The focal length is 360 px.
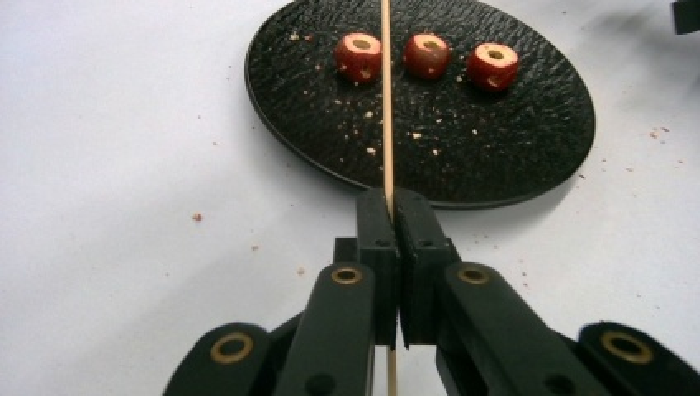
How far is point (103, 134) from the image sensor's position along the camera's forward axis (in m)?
0.19

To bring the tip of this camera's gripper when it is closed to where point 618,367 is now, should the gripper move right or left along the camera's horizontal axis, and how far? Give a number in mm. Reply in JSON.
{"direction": "right", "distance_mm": 30}

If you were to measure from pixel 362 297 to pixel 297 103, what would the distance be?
0.15 metres

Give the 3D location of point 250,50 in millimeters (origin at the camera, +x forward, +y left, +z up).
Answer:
(209, 59, 87)

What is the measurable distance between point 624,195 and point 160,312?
245 mm

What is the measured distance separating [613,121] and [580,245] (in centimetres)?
11.6

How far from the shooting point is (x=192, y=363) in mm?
54

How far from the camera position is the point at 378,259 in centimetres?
7.8

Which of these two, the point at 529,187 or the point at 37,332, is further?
the point at 529,187

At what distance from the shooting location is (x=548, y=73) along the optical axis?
0.23 meters

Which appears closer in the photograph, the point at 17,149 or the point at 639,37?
the point at 17,149

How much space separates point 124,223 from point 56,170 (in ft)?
0.17

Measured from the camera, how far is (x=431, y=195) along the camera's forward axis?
0.532 ft

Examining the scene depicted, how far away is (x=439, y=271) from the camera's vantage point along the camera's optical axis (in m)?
0.07

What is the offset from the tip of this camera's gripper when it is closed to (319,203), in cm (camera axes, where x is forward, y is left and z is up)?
(6.6, 2.5, 0.5)

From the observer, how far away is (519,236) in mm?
180

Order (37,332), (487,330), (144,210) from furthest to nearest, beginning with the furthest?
1. (144,210)
2. (37,332)
3. (487,330)

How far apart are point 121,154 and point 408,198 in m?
0.16

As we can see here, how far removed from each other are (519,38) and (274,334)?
269 mm

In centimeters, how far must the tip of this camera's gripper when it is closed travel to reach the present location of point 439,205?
5.3

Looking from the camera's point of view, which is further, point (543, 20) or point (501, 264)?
point (543, 20)

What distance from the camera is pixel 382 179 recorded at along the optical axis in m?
0.17

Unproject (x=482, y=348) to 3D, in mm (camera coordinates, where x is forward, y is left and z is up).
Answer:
(55, -20, -23)

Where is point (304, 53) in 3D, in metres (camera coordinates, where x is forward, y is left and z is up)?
(0.228, 0.029, 0.092)

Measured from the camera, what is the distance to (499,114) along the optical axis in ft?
0.71

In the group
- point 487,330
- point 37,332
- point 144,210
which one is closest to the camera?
point 487,330

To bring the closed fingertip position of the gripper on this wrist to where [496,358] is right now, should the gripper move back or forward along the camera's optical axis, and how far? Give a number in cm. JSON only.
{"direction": "back", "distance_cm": 6.3}
